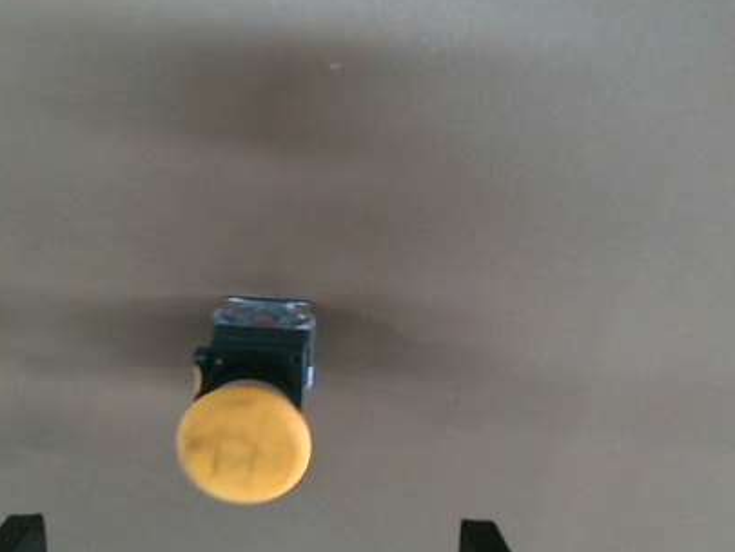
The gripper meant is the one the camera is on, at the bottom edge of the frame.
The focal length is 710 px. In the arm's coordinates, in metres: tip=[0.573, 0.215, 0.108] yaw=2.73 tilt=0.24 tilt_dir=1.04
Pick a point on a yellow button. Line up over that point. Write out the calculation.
Yellow button: at (242, 438)
Where the gripper would land: (269, 450)
Gap right in the image ~ -0.008 m
Gap up in the image ~ 0.004 m
Image right, in the arm's axes = (cos(yaw), sin(yaw)) = (cos(2.73), sin(2.73)) = (-0.916, 0.400)
Image up, in the arm's axes = (-sin(yaw), cos(yaw)) = (-0.400, -0.916)
Move = gap right * image right + gap up * image up = -0.008 * (-0.916, 0.400) + 0.004 * (-0.400, -0.916) = (0.006, -0.007) m
Goal = tip + move = (0.573, 0.215) + (0.006, -0.007) = (0.579, 0.208) m
Distance to move = sqrt(0.006**2 + (-0.007)**2) = 0.009 m
Already lined up (within 0.02 m)? 0.009 < 0.02, so yes
